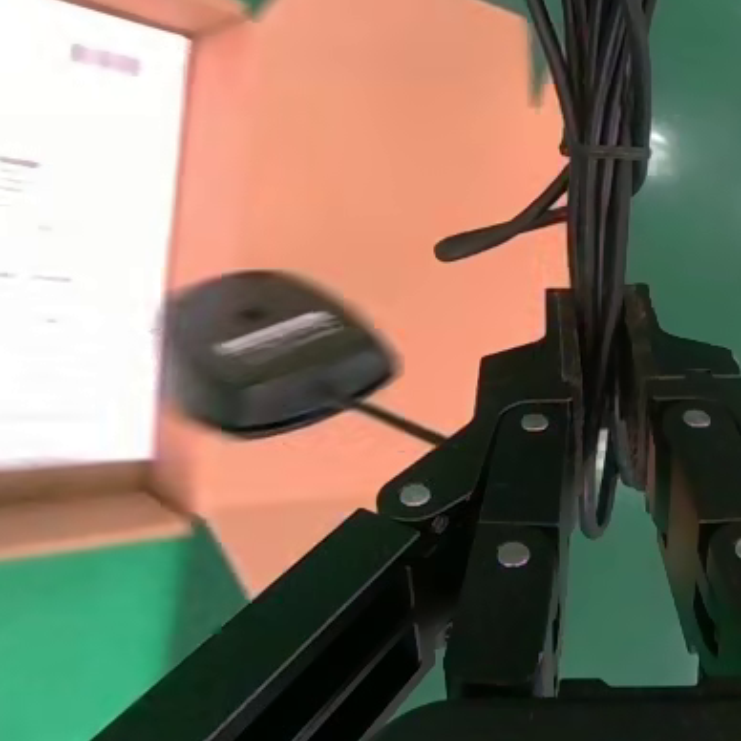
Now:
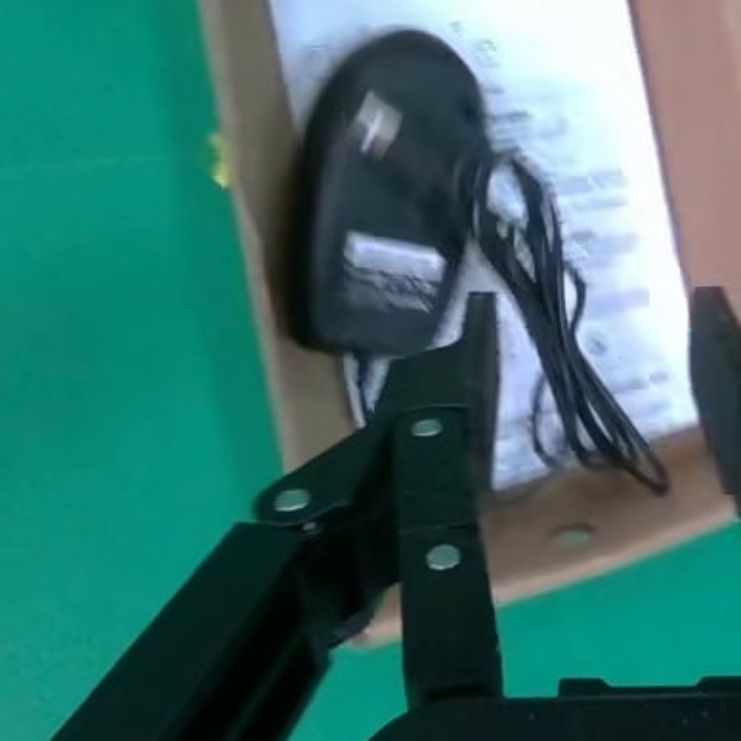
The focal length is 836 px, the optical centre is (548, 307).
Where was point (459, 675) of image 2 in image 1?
on the gripper
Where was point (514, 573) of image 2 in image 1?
out of view
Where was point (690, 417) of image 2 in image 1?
[130, 456]
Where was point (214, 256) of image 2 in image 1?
out of view
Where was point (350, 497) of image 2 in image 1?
on the gripper
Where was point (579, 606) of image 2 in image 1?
out of view
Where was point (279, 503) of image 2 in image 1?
on the gripper
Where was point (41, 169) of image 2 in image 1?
out of view
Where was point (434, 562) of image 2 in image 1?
on the gripper
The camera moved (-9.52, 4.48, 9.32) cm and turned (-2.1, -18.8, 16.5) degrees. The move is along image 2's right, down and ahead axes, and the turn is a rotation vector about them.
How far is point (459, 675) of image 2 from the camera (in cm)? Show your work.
Match in image 1: it moves with the camera, so can't triangulate
Estimated depth ~ 8.3 cm
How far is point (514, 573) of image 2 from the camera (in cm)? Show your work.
Match in image 1: out of view, so can't triangulate
Estimated depth ~ 26.0 cm
